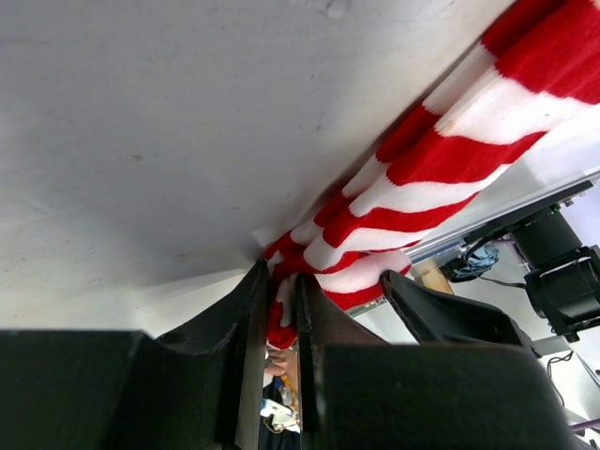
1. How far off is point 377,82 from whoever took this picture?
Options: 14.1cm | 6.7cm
6.7cm
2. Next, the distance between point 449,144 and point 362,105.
2.7cm
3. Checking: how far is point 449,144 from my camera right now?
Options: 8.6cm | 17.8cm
8.6cm
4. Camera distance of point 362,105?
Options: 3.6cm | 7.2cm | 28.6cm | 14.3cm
7.2cm
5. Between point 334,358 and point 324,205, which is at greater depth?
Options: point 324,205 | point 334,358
point 324,205
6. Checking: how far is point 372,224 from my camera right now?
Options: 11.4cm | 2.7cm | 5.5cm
11.4cm
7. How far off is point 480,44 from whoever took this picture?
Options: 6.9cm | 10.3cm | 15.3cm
6.9cm
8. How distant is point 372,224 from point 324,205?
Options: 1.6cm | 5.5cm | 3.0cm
1.6cm
